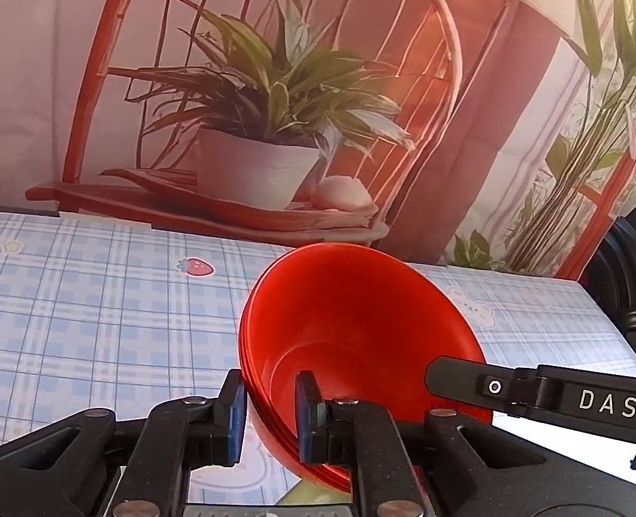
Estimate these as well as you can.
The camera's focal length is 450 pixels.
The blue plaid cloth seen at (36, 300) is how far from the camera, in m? 0.281
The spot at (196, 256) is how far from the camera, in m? 0.386
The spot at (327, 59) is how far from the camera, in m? 0.431
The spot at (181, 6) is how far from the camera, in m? 0.354
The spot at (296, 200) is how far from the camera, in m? 0.536
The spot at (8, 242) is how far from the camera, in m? 0.313
